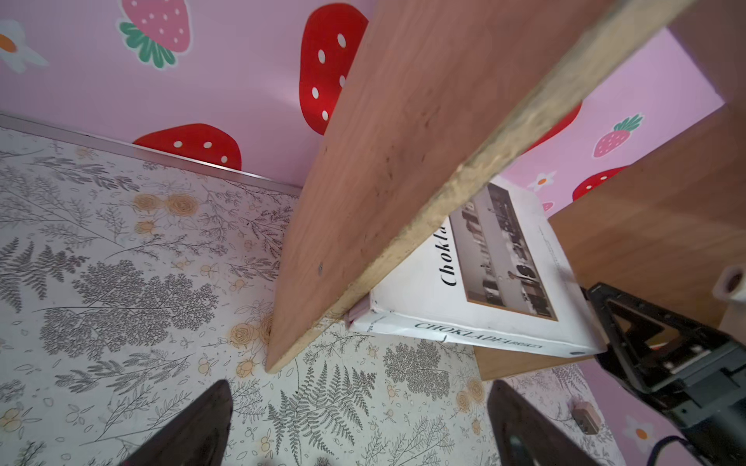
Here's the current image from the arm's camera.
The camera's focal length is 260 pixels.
> What is the projected distance from the fingertips to the thick white book at (485, 287) along the approach direction?
A: 10.6 centimetres B: 7.0 centimetres C: 16.3 centimetres D: 4.6 centimetres
A
> Should the hand be moved left or right to match up with the thick white book at (485, 287)?
A: left B: right
B
